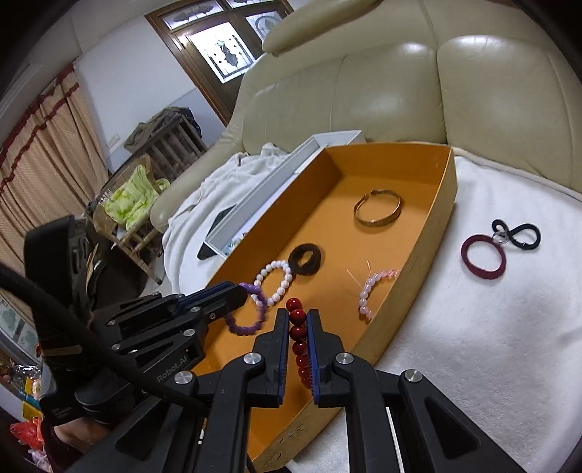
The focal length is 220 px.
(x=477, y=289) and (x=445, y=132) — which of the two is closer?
(x=477, y=289)

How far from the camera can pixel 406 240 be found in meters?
0.212

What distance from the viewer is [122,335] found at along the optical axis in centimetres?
11.5

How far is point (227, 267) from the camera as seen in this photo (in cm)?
27.2

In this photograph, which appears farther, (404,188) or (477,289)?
(404,188)

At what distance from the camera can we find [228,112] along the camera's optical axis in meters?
2.298

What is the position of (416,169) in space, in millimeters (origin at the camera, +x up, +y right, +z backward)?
(108, 150, -232)

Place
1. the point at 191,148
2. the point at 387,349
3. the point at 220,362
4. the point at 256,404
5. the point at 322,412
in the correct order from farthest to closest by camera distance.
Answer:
the point at 191,148
the point at 220,362
the point at 387,349
the point at 322,412
the point at 256,404

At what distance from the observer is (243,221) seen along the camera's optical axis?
409mm

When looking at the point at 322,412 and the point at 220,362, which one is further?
the point at 220,362

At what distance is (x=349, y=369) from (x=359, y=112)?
0.465m

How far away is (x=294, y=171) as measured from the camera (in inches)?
17.61

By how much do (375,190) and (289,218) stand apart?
0.124 metres

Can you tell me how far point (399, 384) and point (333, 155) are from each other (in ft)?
1.053

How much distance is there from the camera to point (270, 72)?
2.088ft

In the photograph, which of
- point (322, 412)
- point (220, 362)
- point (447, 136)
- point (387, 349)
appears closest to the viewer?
point (322, 412)

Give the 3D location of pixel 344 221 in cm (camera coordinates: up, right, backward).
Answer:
(4.6, 6.3, -27.9)

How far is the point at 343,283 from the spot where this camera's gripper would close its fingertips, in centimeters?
10.7

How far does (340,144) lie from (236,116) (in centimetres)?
70.6

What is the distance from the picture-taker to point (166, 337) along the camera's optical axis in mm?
113

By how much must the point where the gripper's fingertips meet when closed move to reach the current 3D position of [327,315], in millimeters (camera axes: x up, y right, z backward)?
(-21, 31, -83)

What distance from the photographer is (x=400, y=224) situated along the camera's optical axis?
227mm

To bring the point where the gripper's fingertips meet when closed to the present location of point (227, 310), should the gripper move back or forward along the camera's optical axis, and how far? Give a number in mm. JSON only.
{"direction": "forward", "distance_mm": 27}

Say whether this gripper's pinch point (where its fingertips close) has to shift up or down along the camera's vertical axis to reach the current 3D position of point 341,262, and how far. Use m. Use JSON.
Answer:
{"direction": "up", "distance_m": 0.030}

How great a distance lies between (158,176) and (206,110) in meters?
1.213

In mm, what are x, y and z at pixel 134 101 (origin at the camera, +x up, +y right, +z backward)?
(1669, -1724, -1491)

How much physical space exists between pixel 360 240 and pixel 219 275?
17.4 centimetres
